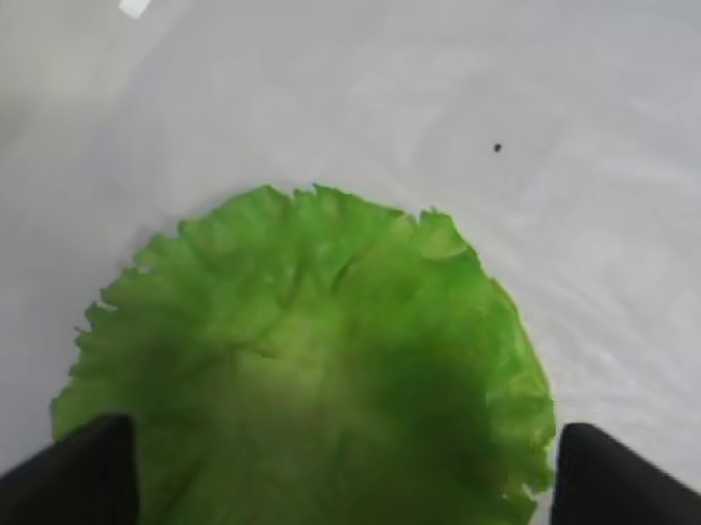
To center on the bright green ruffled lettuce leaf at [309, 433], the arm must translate left.
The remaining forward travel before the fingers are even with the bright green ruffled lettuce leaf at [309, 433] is 38 millimetres.
